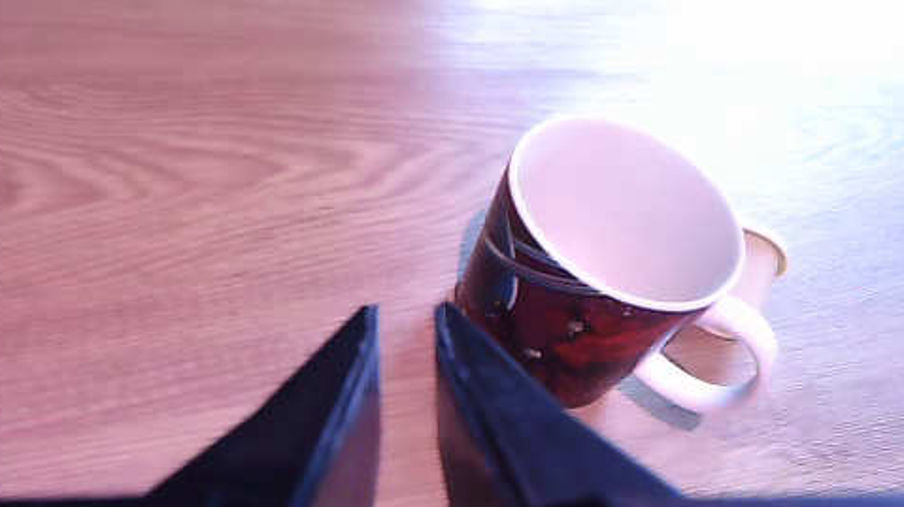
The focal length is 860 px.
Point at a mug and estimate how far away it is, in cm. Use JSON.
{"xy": [610, 247], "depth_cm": 33.8}
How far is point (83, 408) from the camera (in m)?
0.278
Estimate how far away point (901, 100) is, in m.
0.523
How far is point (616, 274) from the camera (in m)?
0.337
